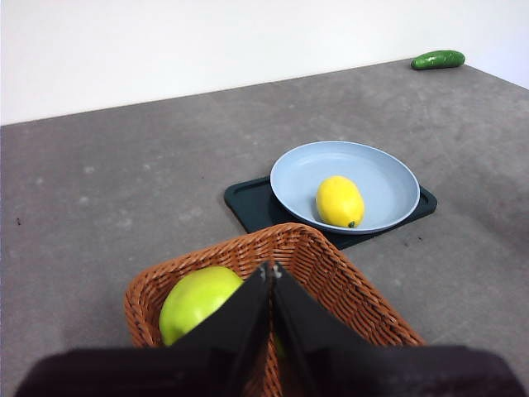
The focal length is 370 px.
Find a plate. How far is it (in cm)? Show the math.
Pixel: (388, 186)
Edges: (272, 187), (418, 187)
Size in the image = 418 - 272 = 146 px
Real size ~ 20.6 cm
Depth = focal length * real size / size in the image = 370 * 20.6 / 146 = 52.2 cm
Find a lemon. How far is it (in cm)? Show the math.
Pixel: (340, 206)
Edges: (316, 201), (363, 201)
Size in the image = 363 - 316 = 47 px
Real size ~ 5.8 cm
Depth = focal length * real size / size in the image = 370 * 5.8 / 47 = 45.7 cm
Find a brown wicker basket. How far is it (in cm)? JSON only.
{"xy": [331, 279], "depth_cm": 36.3}
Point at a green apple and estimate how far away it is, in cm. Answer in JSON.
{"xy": [201, 293], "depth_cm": 29.4}
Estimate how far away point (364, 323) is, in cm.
32.9
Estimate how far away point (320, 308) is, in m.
0.096
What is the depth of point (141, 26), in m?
0.664
